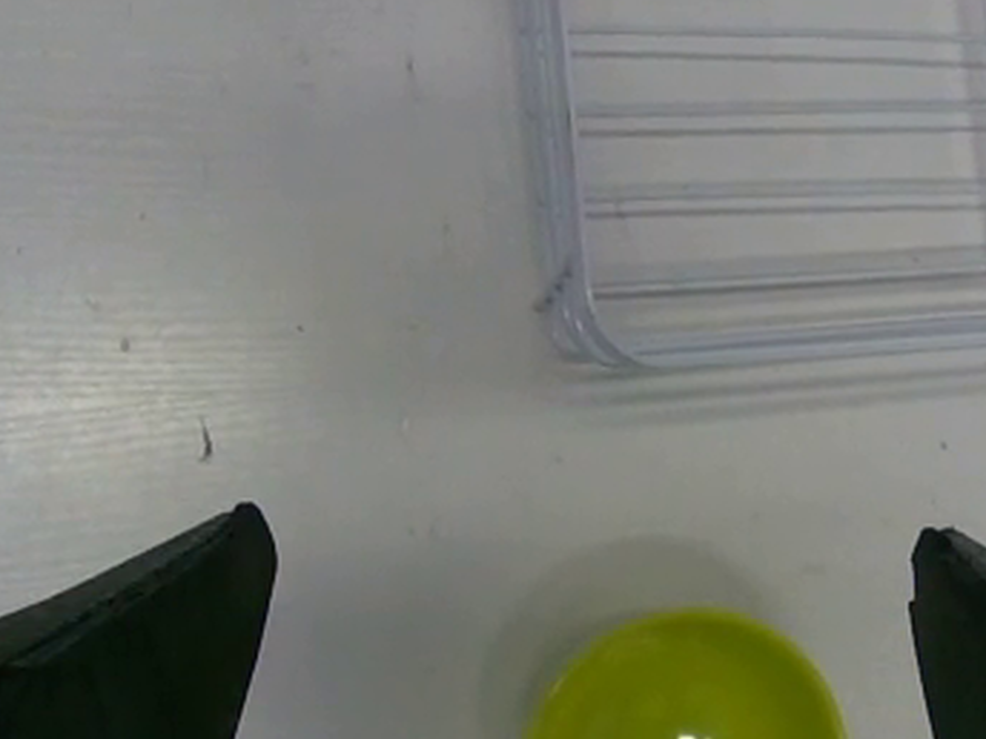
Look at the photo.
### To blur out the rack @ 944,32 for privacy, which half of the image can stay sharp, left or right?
left

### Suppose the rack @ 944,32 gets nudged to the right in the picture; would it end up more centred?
no

